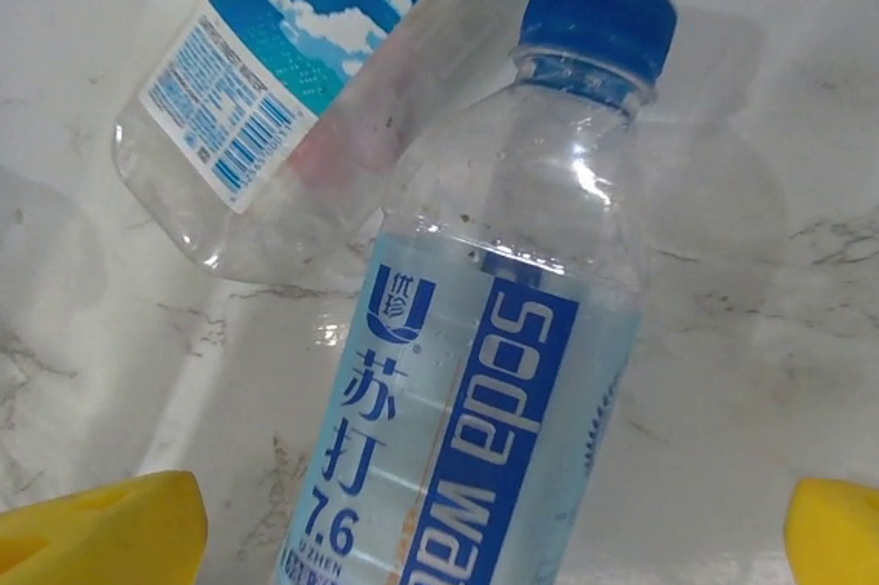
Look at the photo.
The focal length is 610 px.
**Would you say the blue-capped bottle at (497, 311) is less than 0.068 m from the gripper's fingertips?**
Yes

